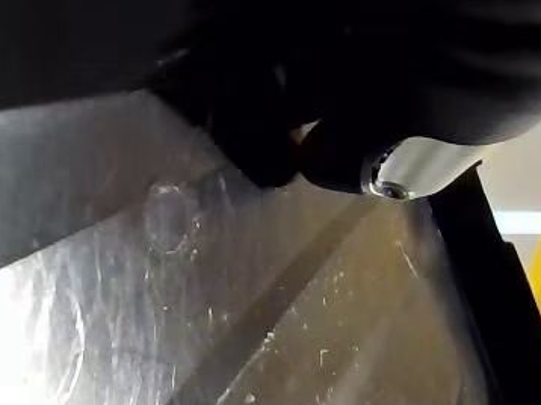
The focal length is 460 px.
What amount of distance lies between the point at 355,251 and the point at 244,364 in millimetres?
49

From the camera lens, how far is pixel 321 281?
11.5 cm

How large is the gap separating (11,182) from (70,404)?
1.31 inches

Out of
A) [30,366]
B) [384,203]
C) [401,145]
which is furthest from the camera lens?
[384,203]

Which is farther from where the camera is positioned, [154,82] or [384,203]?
[384,203]

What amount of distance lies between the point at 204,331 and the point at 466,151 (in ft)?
0.186

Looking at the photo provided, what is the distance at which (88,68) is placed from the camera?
0.225ft

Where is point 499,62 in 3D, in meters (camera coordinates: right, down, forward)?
(0.030, -0.019, 0.064)

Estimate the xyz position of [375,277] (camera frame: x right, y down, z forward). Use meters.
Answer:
(0.028, 0.021, 0.133)

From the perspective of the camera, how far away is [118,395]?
0.236 ft

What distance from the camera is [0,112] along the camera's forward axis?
0.204ft

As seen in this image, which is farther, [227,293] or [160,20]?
[227,293]

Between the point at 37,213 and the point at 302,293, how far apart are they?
64 mm

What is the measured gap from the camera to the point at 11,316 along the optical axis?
60 millimetres

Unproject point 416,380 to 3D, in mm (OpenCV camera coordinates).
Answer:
(39, 49, 134)

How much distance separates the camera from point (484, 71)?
0.066m

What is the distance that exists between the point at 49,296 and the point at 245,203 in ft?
0.146

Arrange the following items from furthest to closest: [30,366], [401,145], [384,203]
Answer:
[384,203], [401,145], [30,366]

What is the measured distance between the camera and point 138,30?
0.069 m

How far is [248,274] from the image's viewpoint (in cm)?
9.7

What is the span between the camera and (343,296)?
0.395 ft
